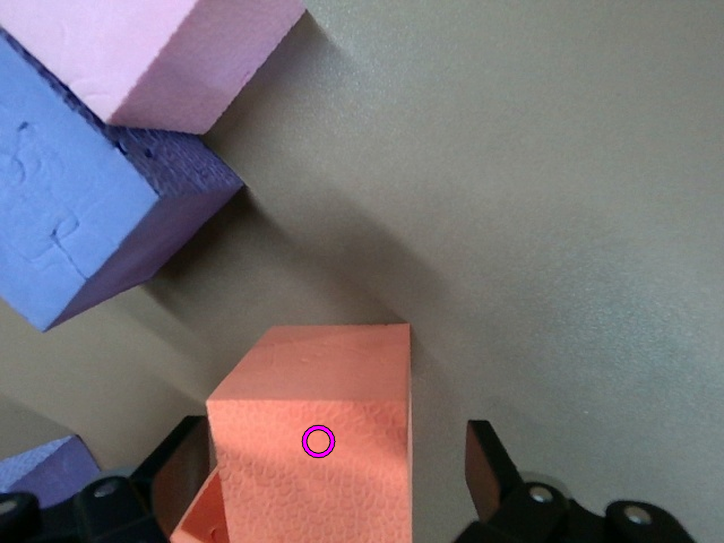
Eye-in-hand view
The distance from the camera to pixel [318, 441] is 13 cm.
